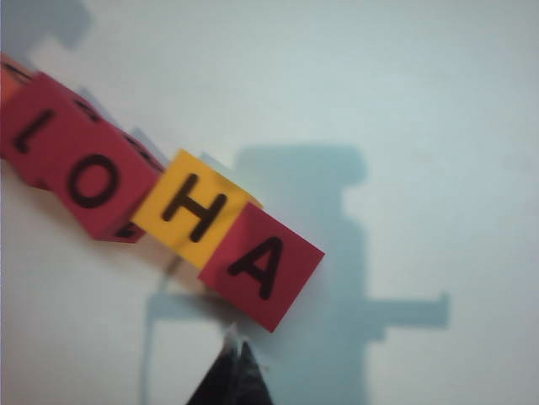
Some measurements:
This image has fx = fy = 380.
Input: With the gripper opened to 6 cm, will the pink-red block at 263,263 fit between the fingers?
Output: Yes.
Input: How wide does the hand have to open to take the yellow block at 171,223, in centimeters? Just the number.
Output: 4.9
